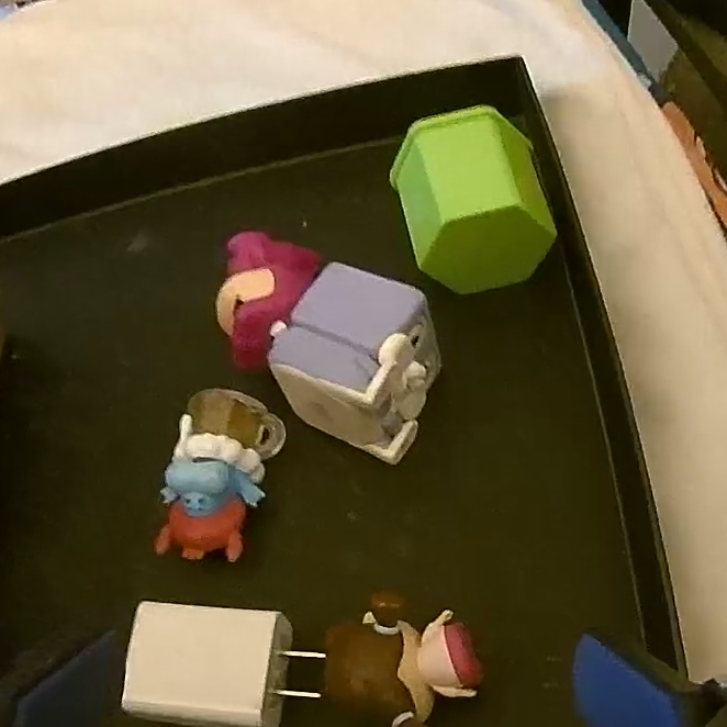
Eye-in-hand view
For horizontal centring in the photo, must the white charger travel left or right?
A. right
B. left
A
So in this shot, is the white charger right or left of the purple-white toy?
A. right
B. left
B
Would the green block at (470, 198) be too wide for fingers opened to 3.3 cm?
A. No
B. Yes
B
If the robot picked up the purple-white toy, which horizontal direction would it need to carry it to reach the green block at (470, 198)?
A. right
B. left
A
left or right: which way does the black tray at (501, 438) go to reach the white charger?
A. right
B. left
B
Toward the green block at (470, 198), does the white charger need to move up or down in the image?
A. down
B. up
B
